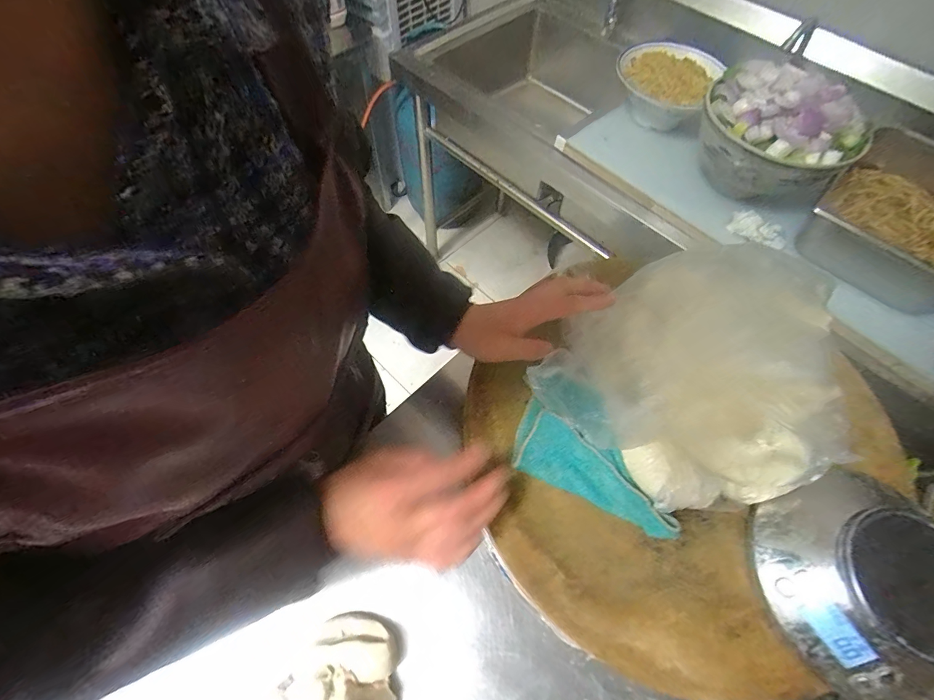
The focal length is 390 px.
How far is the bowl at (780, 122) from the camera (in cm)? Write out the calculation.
Edges: (699, 133), (872, 133)
Physical size ≈ 29.3 cm
Size in the image = 872 − 699 = 173 px
Depth = focal length × physical size ÷ size in the image = 390 × 29.3 ÷ 173 = 66.1 cm
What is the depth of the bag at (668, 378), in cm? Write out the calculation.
Edges: (528, 381), (836, 381)
Physical size ≈ 29.3 cm
Size in the image = 836 − 528 = 308 px
Depth = focal length × physical size ÷ size in the image = 390 × 29.3 ÷ 308 = 37.1 cm
